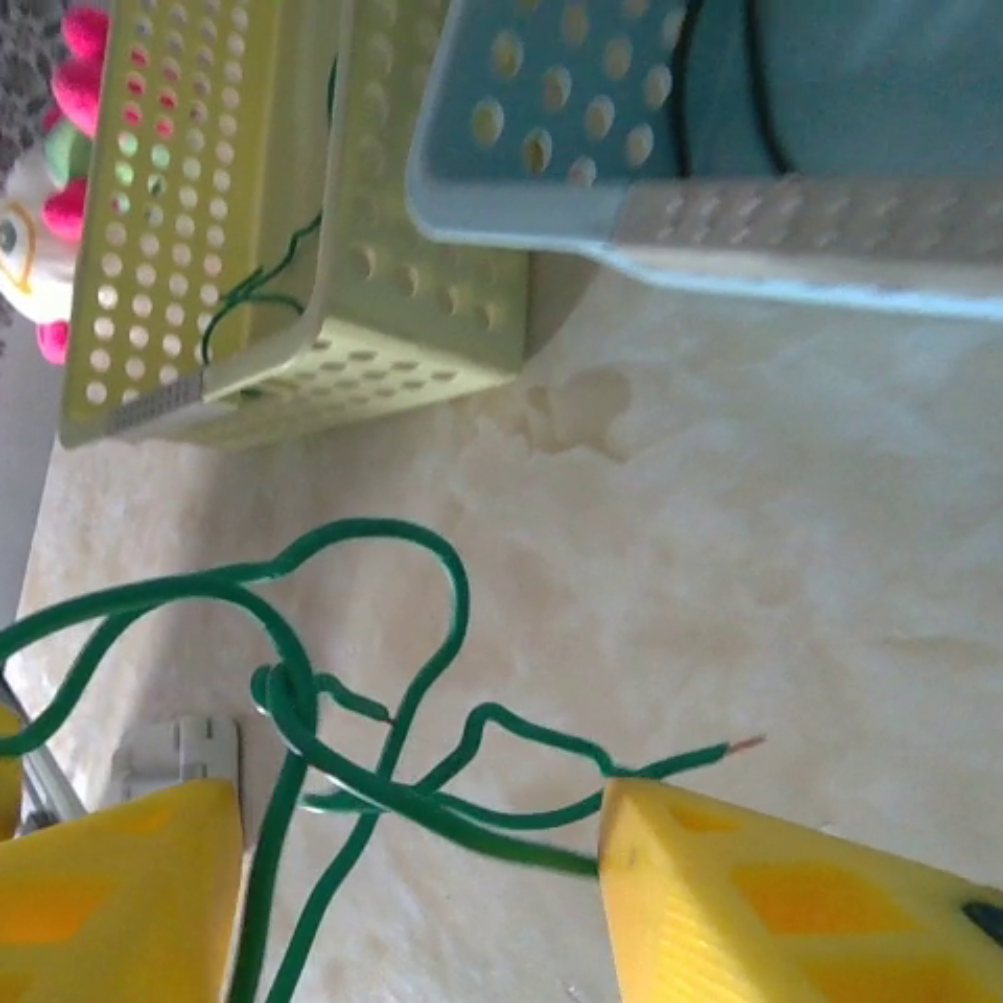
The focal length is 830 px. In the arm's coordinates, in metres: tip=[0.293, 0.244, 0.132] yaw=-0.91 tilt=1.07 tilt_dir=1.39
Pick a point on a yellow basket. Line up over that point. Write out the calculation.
Yellow basket: at (218, 147)
Where the gripper would land: (870, 779)
Gap right in the picture ≈ -0.248 m
Gap up in the picture ≈ 0.288 m
Picture right, in the arm's axes = (cos(yaw), sin(yaw)) = (cos(-0.91), sin(-0.91)) = (0.614, -0.790)
Picture up, in the arm's axes = (-sin(yaw), cos(yaw)) = (0.790, 0.614)
Move = gap right × picture right + gap up × picture up = -0.248 × (0.614, -0.790) + 0.288 × (0.790, 0.614) = (0.075, 0.373) m
Target = tip + move = (0.293, 0.244) + (0.075, 0.373) = (0.368, 0.617) m
Length of the move = √(0.075² + 0.373²) = 0.380 m
Lined up to begin with (within 0.02 m)? 0.380 ≥ 0.02, so no
